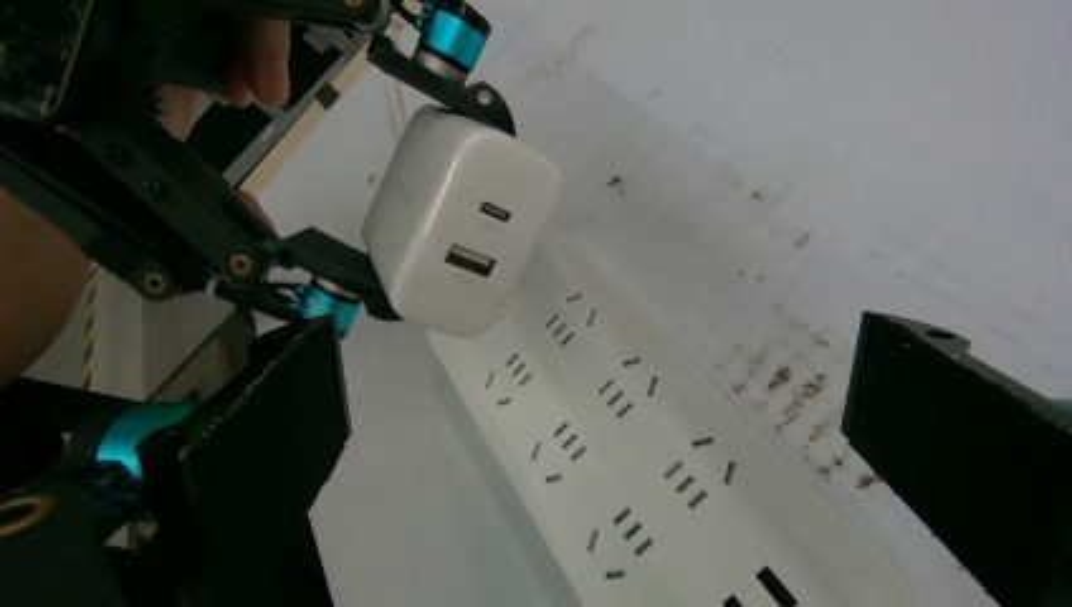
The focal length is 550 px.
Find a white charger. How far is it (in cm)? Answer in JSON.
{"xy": [466, 196], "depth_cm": 12.0}
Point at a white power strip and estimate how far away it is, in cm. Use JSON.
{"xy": [683, 522], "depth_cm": 18.7}
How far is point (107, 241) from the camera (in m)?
0.134
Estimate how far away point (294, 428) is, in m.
0.080
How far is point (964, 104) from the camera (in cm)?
22.0
